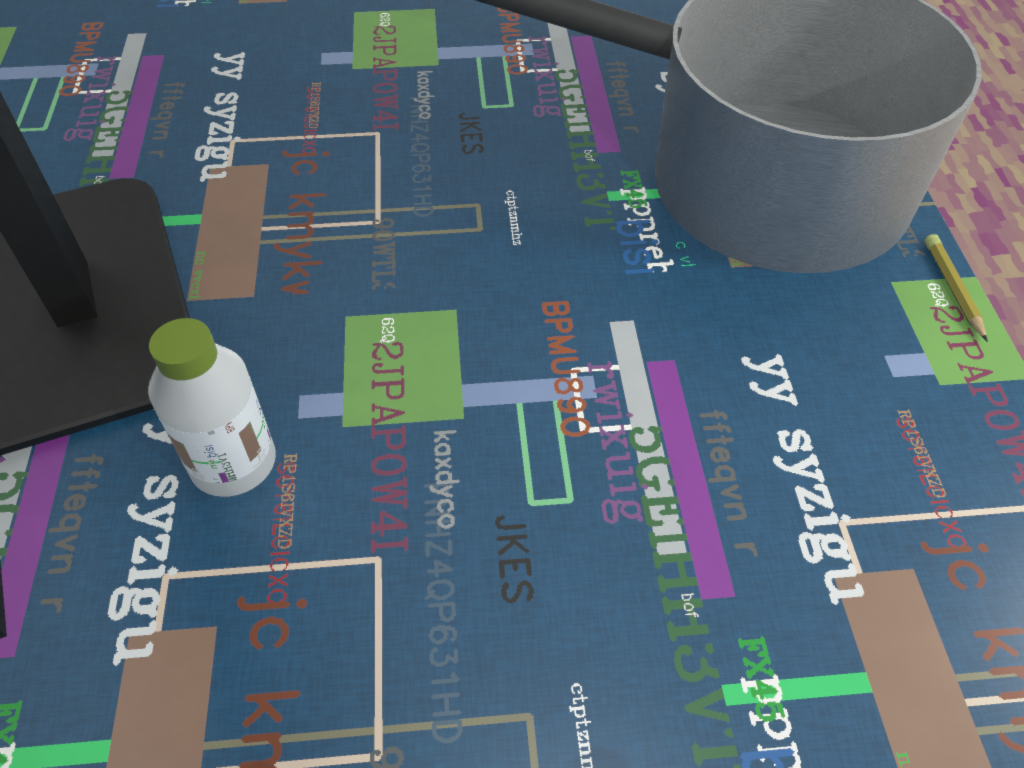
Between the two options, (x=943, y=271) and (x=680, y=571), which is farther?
(x=943, y=271)

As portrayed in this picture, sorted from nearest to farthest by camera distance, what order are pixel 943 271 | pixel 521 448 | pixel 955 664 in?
1. pixel 955 664
2. pixel 521 448
3. pixel 943 271

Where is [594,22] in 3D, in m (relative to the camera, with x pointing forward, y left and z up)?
(0.612, -0.056, 0.244)

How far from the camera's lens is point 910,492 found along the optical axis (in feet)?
1.725

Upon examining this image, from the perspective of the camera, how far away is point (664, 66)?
78.4 centimetres

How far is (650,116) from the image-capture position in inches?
29.18

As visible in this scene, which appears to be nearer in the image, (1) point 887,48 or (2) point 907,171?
(2) point 907,171

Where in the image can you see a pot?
[801,85]

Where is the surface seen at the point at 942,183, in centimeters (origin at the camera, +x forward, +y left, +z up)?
(204.4, -97.0, 45.2)

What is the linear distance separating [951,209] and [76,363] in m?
1.922

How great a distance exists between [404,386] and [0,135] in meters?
0.259

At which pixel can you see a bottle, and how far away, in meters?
[209,409], 0.462 meters

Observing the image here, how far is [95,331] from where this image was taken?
1.915 ft

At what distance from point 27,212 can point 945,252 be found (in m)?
0.591

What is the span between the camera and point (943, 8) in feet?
8.170

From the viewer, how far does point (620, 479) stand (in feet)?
1.739

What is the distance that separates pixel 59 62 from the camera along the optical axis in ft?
2.567

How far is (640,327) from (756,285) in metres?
0.092

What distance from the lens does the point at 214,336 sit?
0.595 meters
